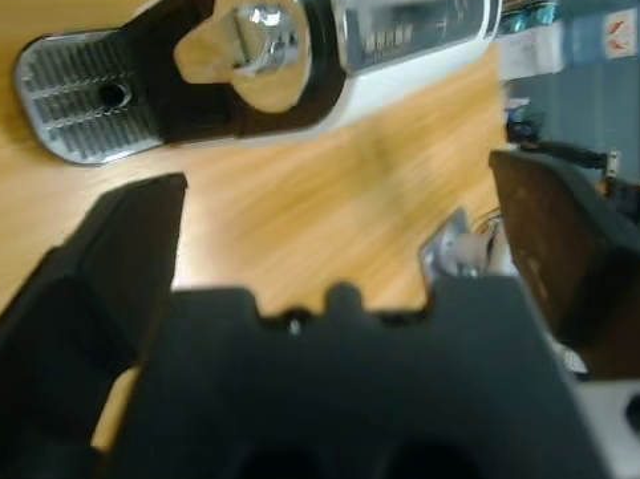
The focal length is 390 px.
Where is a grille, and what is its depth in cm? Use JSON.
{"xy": [81, 96], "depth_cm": 25.6}
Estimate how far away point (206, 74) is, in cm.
18.5
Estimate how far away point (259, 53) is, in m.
0.172
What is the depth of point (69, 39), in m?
0.249
